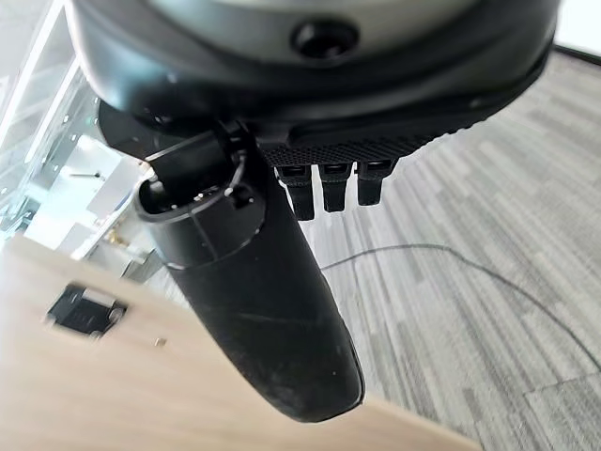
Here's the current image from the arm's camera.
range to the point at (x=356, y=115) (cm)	5
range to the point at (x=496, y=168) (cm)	91
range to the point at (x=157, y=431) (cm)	27
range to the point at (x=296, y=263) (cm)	6
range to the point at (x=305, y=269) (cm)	6
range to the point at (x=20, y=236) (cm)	16
